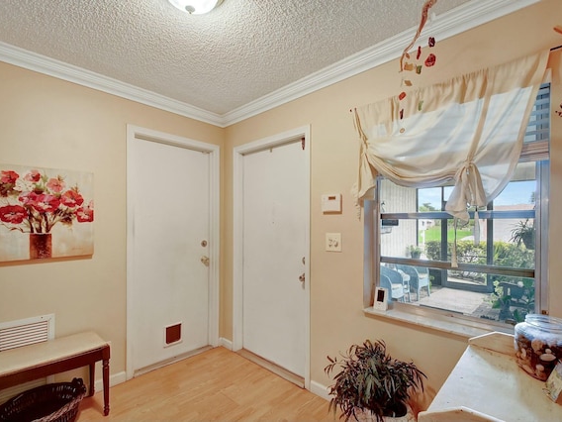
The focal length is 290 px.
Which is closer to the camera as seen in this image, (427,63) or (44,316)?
(427,63)

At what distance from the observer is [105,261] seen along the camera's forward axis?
91.1 inches

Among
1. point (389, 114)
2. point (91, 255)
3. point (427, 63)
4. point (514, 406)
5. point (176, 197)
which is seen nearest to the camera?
point (514, 406)

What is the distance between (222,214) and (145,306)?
1.11 m

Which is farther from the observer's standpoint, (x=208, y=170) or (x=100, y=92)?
(x=208, y=170)

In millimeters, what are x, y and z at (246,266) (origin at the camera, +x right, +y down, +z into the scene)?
(-345, 571, 2929)

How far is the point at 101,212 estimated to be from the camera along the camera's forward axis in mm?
2297

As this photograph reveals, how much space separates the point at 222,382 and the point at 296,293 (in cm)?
94

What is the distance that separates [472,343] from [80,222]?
2.59 meters

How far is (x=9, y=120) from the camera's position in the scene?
76.1 inches

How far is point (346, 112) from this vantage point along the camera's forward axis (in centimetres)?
203

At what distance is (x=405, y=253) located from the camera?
73.3 inches

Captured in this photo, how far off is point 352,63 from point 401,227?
116 cm

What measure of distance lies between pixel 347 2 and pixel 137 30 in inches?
47.1

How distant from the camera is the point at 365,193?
186 centimetres

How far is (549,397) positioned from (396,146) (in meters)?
1.29

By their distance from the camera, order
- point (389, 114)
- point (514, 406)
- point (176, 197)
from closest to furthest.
point (514, 406) < point (389, 114) < point (176, 197)

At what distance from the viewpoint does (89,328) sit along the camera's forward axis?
2230mm

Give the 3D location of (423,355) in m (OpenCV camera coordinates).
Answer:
(0.83, 0.83, 1.63)

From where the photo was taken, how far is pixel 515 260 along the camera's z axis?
4.77ft

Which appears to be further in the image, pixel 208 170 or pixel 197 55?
pixel 208 170

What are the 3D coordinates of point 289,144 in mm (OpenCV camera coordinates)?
(77, -595, 2548)

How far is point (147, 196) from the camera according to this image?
2.62 metres
